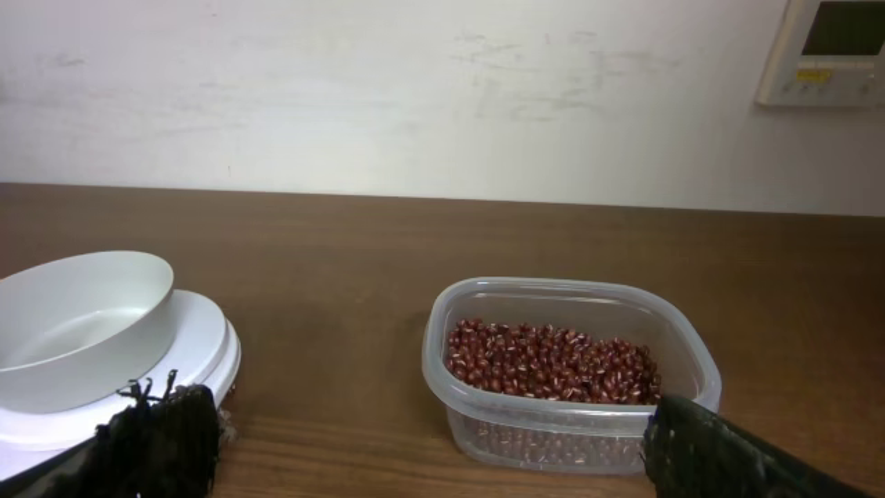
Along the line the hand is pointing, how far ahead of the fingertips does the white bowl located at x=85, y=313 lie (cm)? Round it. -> roughly 20 centimeters
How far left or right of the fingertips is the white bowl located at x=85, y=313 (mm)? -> left by 258 millimeters
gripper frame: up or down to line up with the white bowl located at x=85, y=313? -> down
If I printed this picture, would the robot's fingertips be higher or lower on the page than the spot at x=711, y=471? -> higher
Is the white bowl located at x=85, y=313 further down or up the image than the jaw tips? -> up
